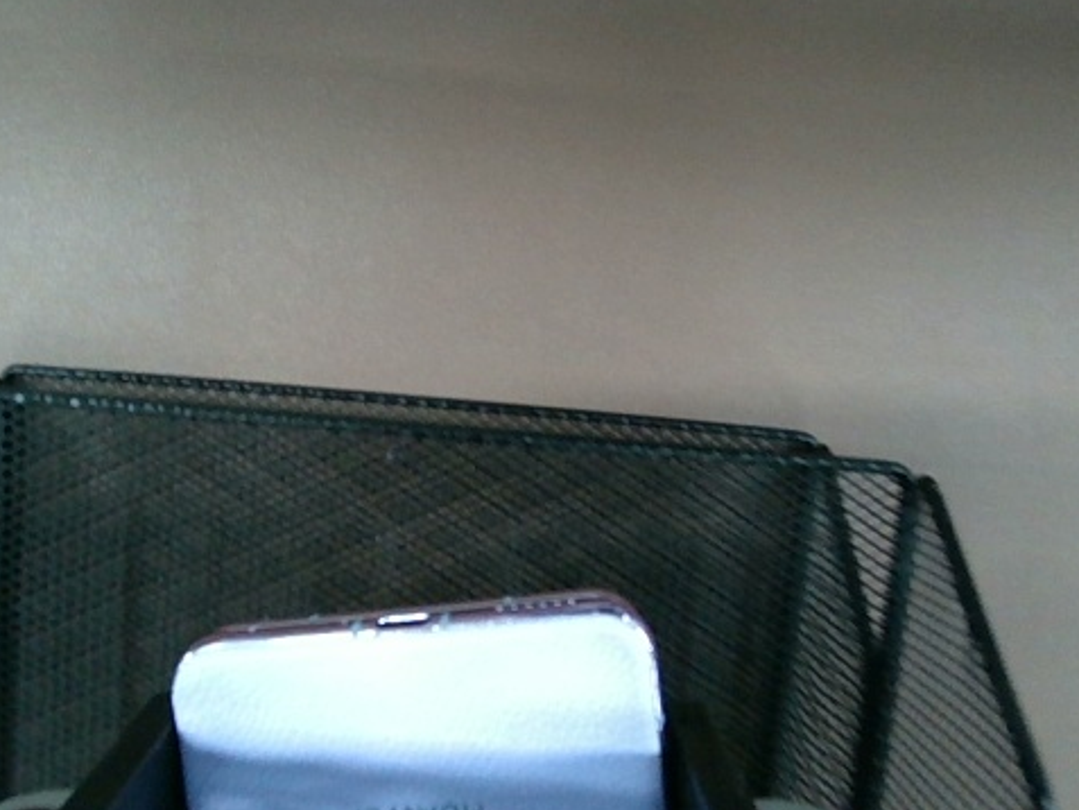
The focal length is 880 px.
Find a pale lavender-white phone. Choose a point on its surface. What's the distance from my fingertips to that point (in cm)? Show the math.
Where the fingertips would meet: pixel (439, 729), depth ≈ 16.4 cm
Pale lavender-white phone: pixel (421, 768), depth ≈ 13.3 cm
Ahead = object depth - fingertip depth = 13.3 - 16.4 = -3.1 cm
Right of the fingertips ≈ -0.1 cm
Down from the fingertips ≈ -0.5 cm
Distance = √(ahead² + right² + down²) = √((-3.1)² + (-0.1)² + (-0.5)²) = 3.1 cm
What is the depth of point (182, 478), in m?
0.26
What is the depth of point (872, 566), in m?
0.23
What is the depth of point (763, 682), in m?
0.27
